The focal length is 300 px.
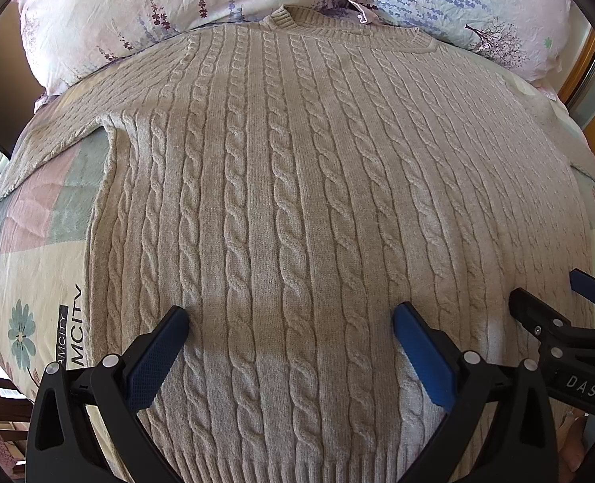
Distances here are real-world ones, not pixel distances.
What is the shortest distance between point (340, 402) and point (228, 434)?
5.0cm

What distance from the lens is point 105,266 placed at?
12.9cm

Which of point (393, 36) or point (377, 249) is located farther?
point (393, 36)

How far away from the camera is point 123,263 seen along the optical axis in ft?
0.437

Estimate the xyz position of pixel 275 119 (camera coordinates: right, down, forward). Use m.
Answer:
(-0.014, -0.076, 0.169)

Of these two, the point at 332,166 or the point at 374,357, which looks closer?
the point at 374,357

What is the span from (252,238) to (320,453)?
4.01 inches

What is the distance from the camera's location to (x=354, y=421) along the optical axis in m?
0.103

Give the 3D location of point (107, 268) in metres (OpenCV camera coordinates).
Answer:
(-0.102, 0.014, 0.130)

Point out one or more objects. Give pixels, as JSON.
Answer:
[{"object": "beige cable-knit sweater", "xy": [292, 201]}, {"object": "patchwork floral quilt", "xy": [28, 265]}]

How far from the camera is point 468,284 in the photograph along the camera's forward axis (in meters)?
0.126

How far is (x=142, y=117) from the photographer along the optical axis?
6.67 inches

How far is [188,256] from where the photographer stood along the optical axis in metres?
0.131

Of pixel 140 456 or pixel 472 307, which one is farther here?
pixel 472 307

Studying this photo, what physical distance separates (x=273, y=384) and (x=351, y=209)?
8.9cm

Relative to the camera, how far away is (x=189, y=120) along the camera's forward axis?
170 mm

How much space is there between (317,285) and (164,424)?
9.6 centimetres

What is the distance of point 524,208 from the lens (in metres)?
0.148
